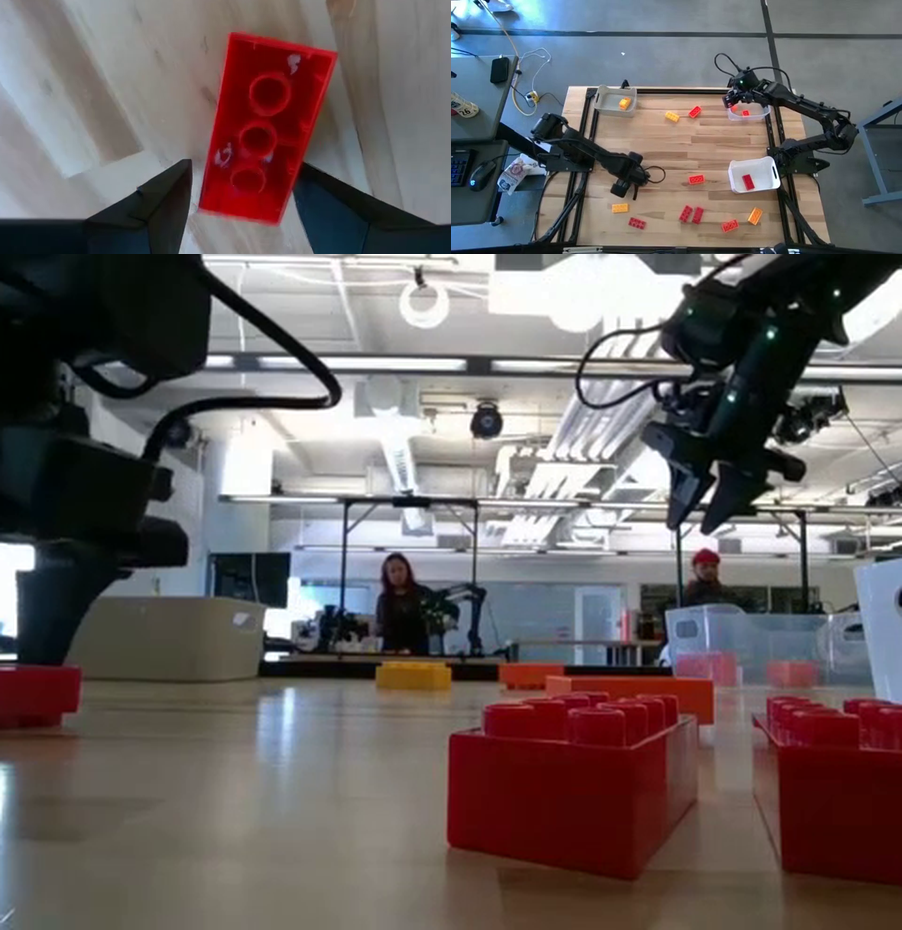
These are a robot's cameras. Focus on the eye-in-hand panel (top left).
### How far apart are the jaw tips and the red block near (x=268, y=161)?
1.0 inches.

